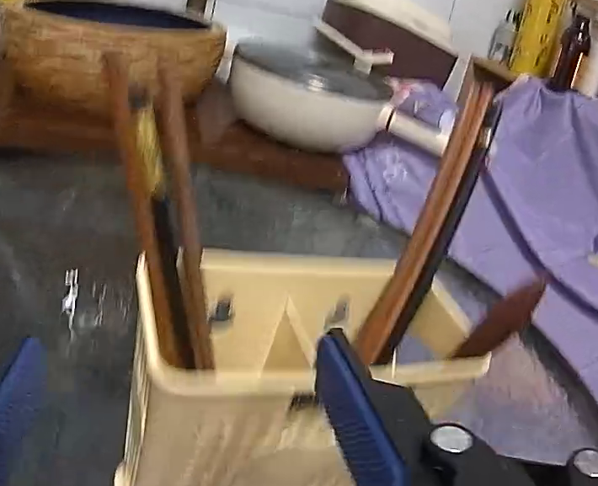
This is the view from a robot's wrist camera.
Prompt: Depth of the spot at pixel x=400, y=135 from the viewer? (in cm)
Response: The camera is 82.8 cm from the spot at pixel x=400, y=135.

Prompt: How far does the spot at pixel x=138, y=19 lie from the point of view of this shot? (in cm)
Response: The spot at pixel x=138, y=19 sits about 92.4 cm away.

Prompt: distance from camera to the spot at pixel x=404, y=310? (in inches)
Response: The spot at pixel x=404, y=310 sits about 9.8 in away.

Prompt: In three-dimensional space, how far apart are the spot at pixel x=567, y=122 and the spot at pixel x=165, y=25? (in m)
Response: Around 0.846 m, point to point.

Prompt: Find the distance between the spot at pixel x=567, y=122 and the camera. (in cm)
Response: 95.4 cm, roughly.

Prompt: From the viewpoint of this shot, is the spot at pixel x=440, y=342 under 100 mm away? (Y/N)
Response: N

